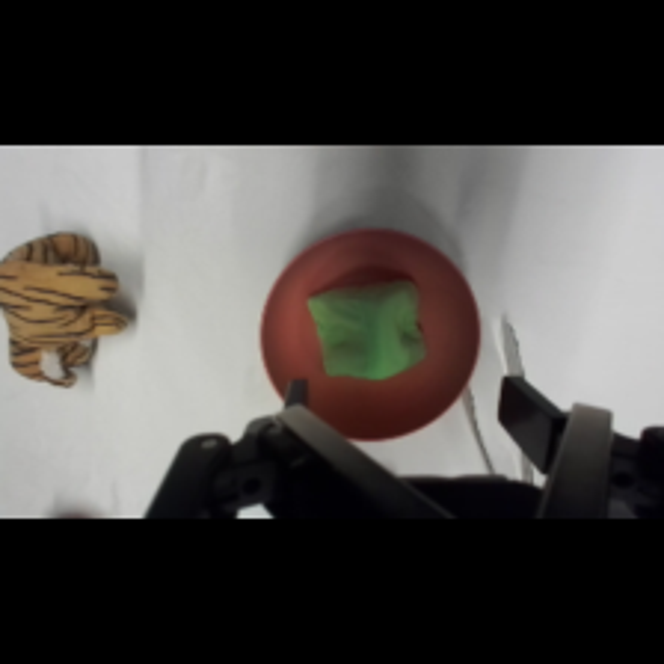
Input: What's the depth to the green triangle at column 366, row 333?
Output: Approximately 30.6 cm.
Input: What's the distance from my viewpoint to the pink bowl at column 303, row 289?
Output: Depth: 32.2 cm.
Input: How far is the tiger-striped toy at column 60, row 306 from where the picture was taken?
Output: I'd estimate 28.2 cm.
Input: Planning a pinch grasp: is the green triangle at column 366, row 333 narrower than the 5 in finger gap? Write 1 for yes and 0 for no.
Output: 1
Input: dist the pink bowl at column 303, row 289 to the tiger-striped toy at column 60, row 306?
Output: Straight line: 19.3 cm.
